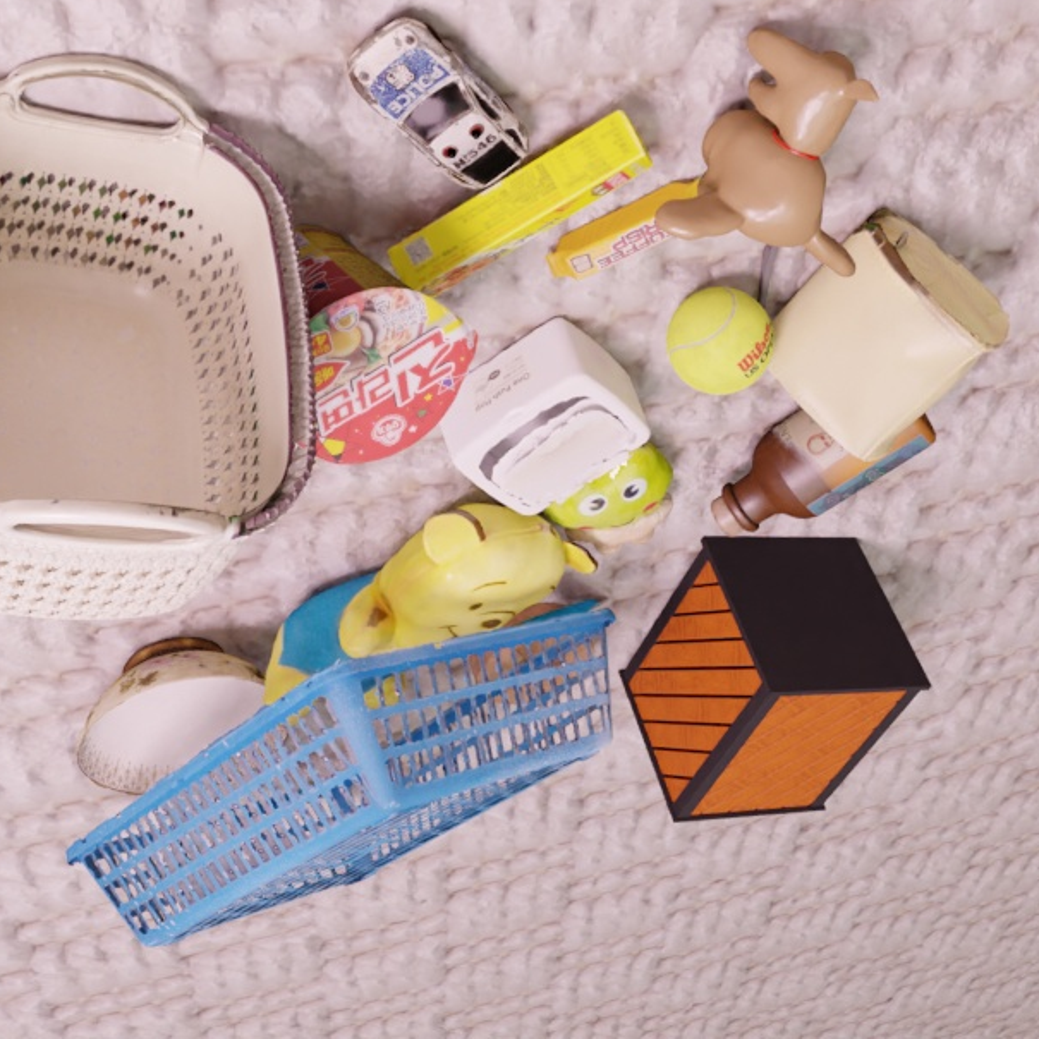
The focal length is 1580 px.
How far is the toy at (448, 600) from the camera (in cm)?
105.8
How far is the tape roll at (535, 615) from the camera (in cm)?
120.0
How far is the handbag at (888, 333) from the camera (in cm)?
96.8
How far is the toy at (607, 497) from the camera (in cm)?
107.1
